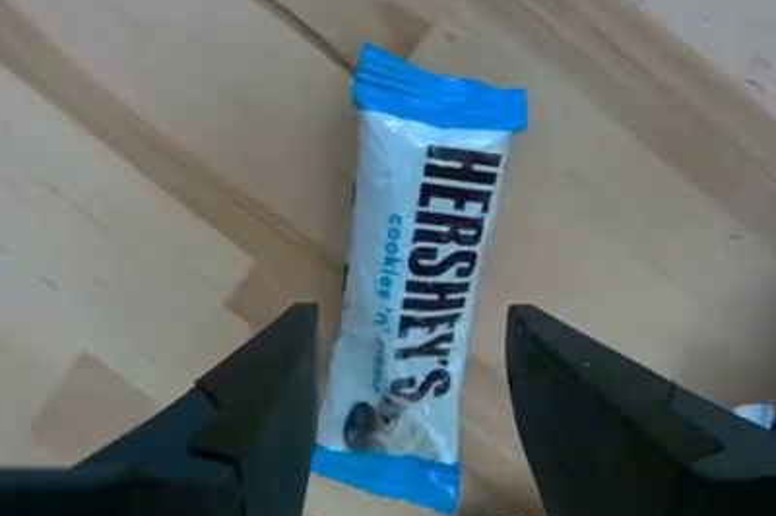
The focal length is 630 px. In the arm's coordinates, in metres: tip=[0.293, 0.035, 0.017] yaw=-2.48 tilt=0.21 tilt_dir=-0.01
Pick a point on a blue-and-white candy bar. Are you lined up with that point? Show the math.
Blue-and-white candy bar: pixel (427, 255)
Spot straight below the gripper: (436, 315)
Gap right in the image ≈ -0.002 m
Gap up in the image ≈ 0.012 m
Image right, in the arm's axes = (cos(yaw), sin(yaw)) = (cos(-2.48), sin(-2.48)) = (-0.789, -0.614)
Image up, in the arm's axes = (-sin(yaw), cos(yaw)) = (0.614, -0.789)
Move = gap right · image right + gap up · image up = -0.002 · (-0.789, -0.614) + 0.012 · (0.614, -0.789) = (0.009, -0.008) m
Goal = tip + move = (0.293, 0.035) + (0.009, -0.008) = (0.302, 0.027) m
Distance to move = √(0.009² + (-0.008)²) = 0.012 m
Lined up (within 0.02 m)? 0.012 < 0.02, so yes
